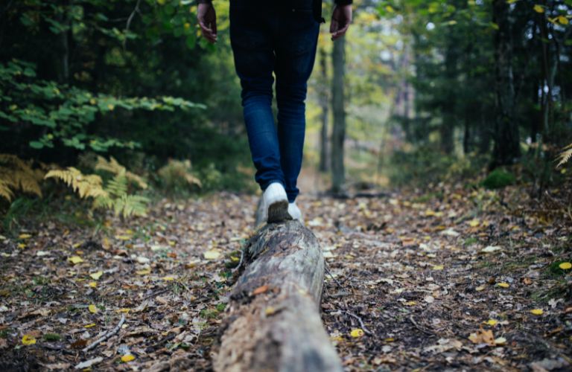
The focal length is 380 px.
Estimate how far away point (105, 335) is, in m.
2.063
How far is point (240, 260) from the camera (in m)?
2.768
